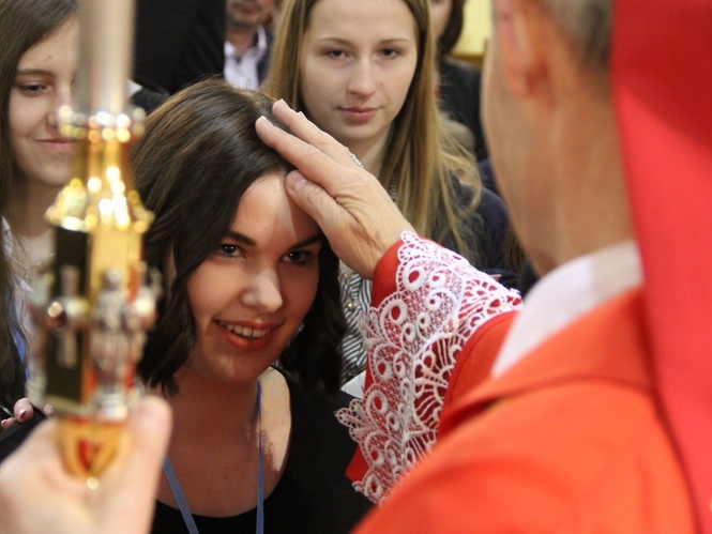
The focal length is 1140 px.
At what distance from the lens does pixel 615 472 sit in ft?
2.73

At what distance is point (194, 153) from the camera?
2119 mm

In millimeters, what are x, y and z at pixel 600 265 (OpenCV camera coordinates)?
(203, -1, 952)

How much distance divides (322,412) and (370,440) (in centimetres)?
47

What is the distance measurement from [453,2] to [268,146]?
2017 mm

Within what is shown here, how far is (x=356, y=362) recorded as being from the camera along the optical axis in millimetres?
2676

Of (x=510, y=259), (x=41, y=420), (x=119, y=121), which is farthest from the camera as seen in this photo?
(x=510, y=259)

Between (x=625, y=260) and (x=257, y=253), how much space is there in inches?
47.7

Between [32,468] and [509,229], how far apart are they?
234 cm

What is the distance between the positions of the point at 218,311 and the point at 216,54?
6.19 ft

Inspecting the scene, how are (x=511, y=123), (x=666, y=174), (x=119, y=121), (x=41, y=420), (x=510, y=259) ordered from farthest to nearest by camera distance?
(x=510, y=259)
(x=41, y=420)
(x=511, y=123)
(x=666, y=174)
(x=119, y=121)

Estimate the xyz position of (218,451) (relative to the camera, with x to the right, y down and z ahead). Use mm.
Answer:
(-266, 357, 2211)

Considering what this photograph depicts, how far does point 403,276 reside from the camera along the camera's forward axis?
1838mm

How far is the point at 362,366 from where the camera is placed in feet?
8.78

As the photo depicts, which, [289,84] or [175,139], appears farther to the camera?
[289,84]

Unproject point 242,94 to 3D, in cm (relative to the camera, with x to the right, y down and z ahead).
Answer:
(-22, -34, 224)

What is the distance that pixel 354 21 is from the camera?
300 centimetres

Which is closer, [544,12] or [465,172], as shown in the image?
[544,12]

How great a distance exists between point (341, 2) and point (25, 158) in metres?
0.91

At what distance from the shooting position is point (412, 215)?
2.96 metres

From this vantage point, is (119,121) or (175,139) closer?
(119,121)

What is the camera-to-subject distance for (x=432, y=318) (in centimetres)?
176

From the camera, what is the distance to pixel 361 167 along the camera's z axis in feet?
6.90
